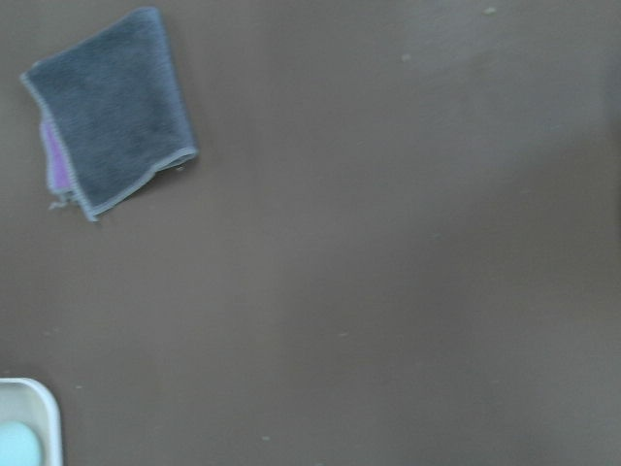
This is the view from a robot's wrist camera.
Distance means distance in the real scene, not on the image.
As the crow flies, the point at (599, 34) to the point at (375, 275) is 20.1 centimeters.
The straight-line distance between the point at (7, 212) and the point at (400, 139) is 33.8 centimeters.
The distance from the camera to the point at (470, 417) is 28.7 centimeters.
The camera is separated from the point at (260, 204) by 32.6 centimeters.
